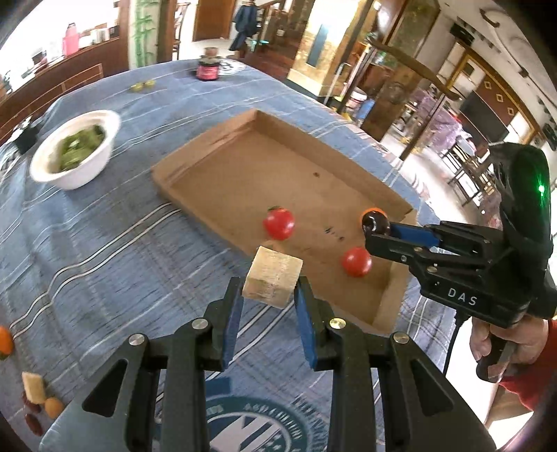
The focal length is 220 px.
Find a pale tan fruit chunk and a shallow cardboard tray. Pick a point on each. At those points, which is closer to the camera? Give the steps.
Pale tan fruit chunk: at (272, 280), depth: about 11.1 cm
Shallow cardboard tray: at (205, 143), depth: about 26.1 cm
Comparison: 11.1 < 26.1
Answer: pale tan fruit chunk
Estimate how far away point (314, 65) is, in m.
1.62
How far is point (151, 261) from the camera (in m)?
0.19
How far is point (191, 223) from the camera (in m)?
0.22
